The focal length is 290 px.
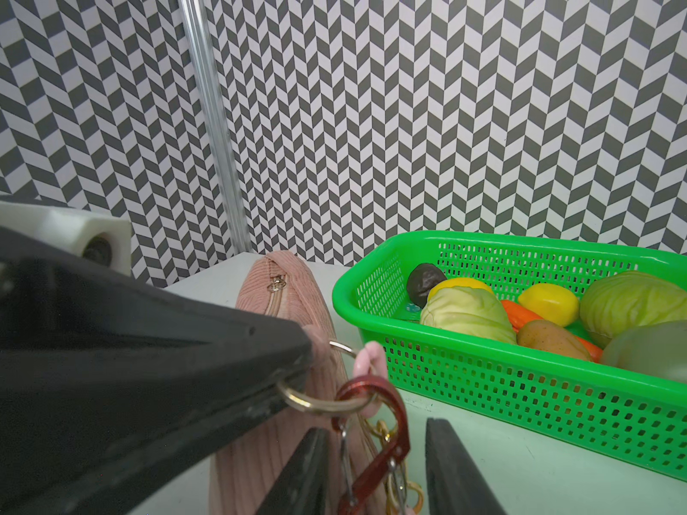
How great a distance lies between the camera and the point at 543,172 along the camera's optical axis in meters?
0.432

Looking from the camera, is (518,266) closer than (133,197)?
Yes

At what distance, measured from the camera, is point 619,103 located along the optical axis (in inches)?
14.67

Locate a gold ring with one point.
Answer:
[316, 403]

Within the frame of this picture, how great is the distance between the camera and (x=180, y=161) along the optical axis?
0.591 metres

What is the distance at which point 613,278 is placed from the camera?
0.311 meters

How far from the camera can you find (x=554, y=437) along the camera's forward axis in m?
0.232

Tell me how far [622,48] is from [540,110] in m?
0.097

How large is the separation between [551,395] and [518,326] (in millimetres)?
125

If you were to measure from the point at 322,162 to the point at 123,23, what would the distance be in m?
0.376

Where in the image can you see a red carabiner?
(387, 415)

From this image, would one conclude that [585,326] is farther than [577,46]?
No

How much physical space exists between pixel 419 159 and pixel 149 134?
0.489 meters

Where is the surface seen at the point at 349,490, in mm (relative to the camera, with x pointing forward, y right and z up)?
(64, 1, -49)

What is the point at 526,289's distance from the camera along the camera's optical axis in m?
0.386

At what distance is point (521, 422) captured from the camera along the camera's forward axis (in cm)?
23.9

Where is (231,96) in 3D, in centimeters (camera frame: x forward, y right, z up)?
(60.9, -23.2, 31.1)

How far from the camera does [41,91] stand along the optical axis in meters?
0.412

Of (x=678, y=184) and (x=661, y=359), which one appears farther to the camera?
(x=678, y=184)
